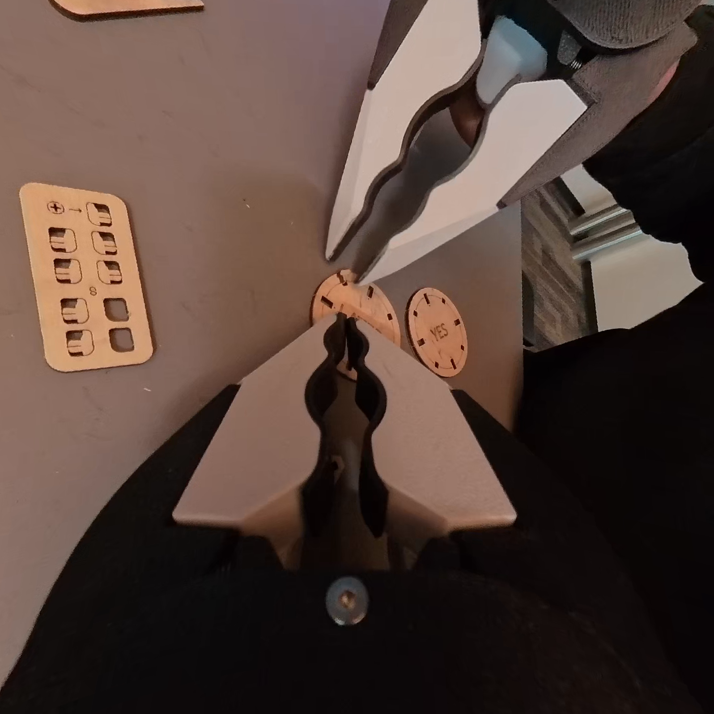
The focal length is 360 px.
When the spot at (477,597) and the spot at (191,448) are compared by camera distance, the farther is the spot at (191,448).
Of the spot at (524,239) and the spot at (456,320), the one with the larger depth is the spot at (524,239).
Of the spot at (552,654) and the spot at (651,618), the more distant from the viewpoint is the spot at (651,618).
